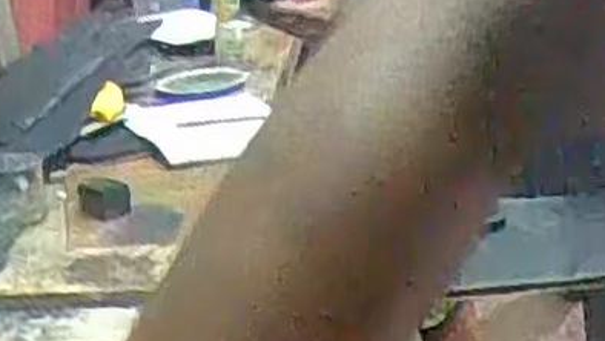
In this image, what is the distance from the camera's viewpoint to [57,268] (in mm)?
1243

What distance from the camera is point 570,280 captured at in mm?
1120

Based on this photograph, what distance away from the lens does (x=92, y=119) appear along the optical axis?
6.135 feet

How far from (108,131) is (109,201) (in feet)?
1.299

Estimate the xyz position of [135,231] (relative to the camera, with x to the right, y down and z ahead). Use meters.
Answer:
(-0.220, 0.080, 1.440)

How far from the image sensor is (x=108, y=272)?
1245 mm

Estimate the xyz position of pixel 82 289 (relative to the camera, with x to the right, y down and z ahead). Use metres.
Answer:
(-0.245, 0.132, 1.205)

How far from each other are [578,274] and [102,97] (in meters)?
0.971

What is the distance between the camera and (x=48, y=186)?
1.477 metres

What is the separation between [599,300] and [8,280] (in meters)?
0.654

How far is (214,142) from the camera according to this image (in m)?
1.831

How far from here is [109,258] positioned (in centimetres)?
126.7

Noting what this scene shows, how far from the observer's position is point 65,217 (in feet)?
4.743

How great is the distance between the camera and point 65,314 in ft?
3.821

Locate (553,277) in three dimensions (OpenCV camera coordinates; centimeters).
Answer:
(25.4, 10.8, 111.2)
